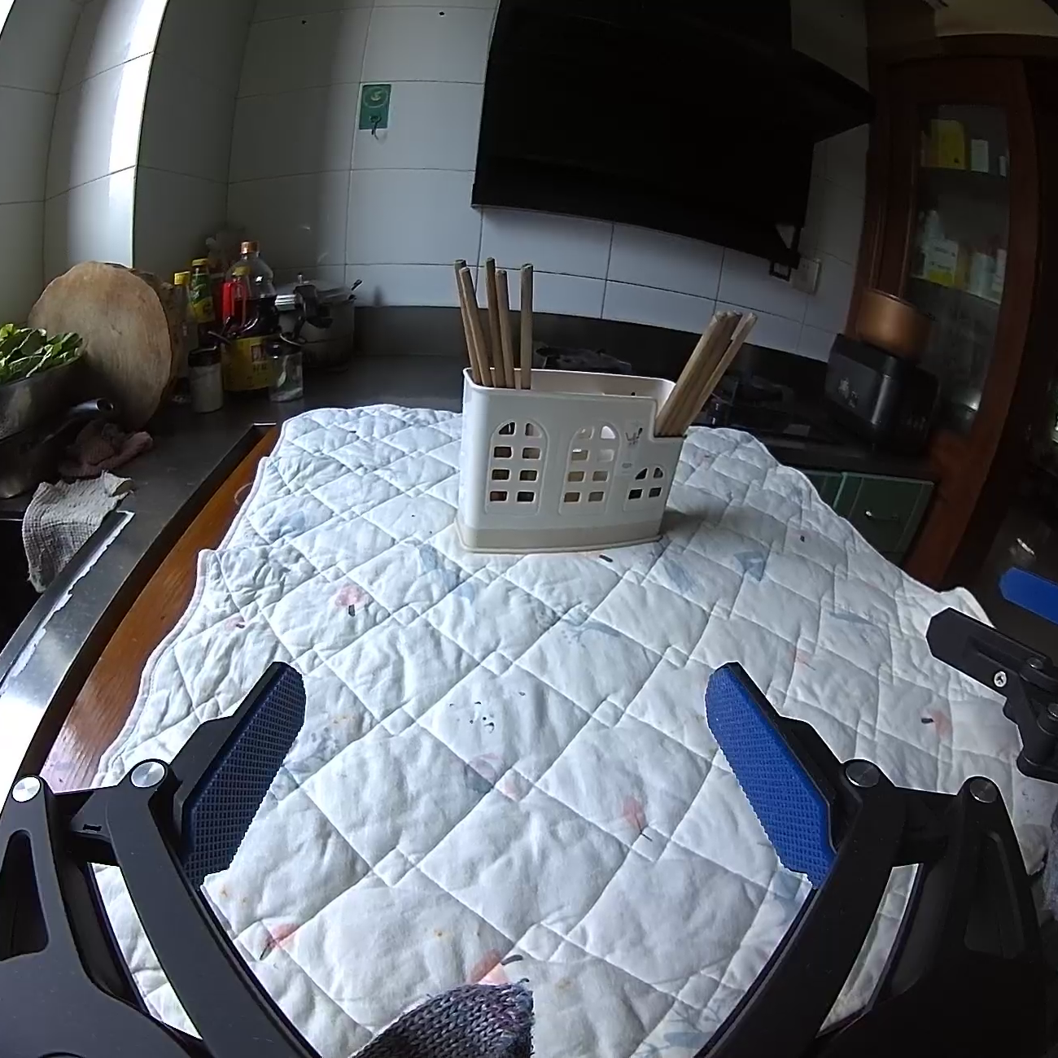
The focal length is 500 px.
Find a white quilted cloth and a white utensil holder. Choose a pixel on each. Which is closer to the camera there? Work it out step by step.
White quilted cloth: pixel (507, 791), depth ≈ 23.6 cm
White utensil holder: pixel (566, 465), depth ≈ 39.5 cm
Comparison: 23.6 < 39.5
Answer: white quilted cloth
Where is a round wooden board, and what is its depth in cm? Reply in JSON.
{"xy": [109, 306], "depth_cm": 52.3}
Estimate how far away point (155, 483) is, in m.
0.52
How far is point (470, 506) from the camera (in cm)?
40.8
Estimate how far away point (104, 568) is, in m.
0.37
